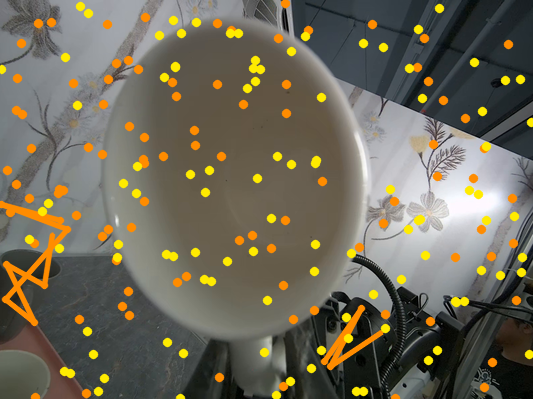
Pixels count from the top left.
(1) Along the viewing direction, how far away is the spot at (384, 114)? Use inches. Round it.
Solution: 30 in or so.
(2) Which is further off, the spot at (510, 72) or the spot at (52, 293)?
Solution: the spot at (510, 72)
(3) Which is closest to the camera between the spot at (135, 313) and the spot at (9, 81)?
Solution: The closer one is the spot at (9, 81).
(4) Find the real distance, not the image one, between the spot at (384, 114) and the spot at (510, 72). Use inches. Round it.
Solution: About 110 in apart.
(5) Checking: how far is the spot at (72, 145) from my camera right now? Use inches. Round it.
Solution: 21 in from the camera.
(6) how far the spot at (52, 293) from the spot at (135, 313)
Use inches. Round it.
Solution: 7 in
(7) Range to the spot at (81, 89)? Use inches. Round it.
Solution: I'd estimate 20 in.
